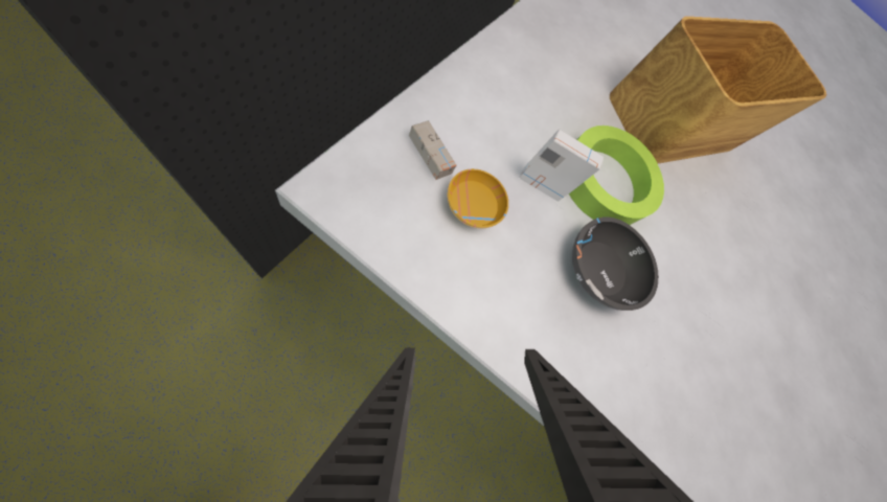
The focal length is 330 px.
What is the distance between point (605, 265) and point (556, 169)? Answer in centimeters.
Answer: Approximately 10.5cm.
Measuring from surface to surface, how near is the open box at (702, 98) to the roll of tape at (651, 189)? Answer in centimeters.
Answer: Approximately 1.8cm.
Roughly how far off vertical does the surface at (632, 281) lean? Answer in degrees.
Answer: Approximately 46 deg.
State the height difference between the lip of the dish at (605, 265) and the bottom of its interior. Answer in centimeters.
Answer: Approximately 2.1cm.
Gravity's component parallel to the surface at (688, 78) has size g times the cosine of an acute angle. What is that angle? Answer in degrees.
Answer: Approximately 0 deg.
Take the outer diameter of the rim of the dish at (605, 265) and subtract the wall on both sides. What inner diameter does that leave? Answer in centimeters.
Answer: Approximately 7.9cm.
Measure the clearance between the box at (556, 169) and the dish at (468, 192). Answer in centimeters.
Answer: Approximately 3.2cm.
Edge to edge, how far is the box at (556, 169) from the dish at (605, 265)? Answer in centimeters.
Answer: Approximately 3.3cm.
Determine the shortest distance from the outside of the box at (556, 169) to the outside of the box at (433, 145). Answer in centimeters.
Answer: Approximately 7.0cm.
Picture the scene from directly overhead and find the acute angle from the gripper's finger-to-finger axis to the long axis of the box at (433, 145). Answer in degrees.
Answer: Approximately 58 deg.
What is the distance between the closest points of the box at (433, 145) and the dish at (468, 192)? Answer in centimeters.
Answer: Approximately 0.6cm.
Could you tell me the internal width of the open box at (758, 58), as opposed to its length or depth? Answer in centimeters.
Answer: Approximately 10.3cm.
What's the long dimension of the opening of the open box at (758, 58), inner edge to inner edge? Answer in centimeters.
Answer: Approximately 17.6cm.
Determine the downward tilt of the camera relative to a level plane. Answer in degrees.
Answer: Approximately 65 deg.
